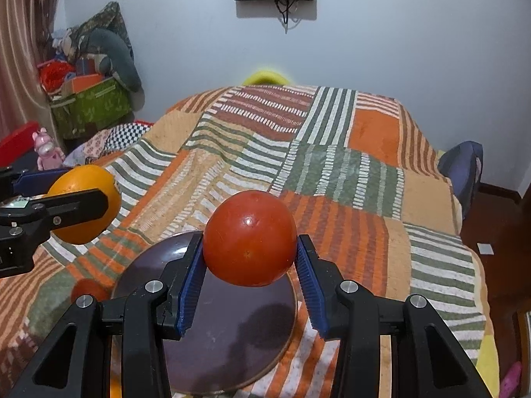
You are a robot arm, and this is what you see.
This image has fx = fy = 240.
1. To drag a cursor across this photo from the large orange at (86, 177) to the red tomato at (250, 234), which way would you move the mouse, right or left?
Right
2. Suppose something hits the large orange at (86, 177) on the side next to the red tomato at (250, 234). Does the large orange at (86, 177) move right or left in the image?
Left
